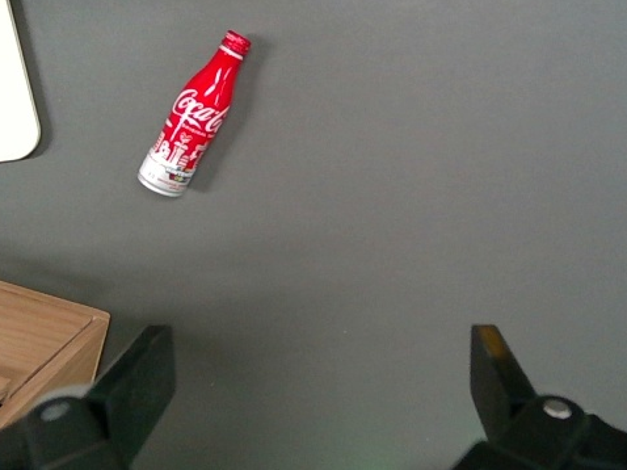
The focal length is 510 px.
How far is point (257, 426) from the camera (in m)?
0.644
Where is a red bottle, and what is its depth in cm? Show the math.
Pixel: (201, 106)
Edges: (155, 190), (240, 36)
Apparent size = √((240 − 155)² + (190 − 36)²) = 176 px
Physical size ≈ 19.1 cm
Depth = focal length × physical size / apparent size = 510 × 19.1 / 176 = 55.3 cm
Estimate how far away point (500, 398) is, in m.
0.108
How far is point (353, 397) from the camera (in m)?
0.641
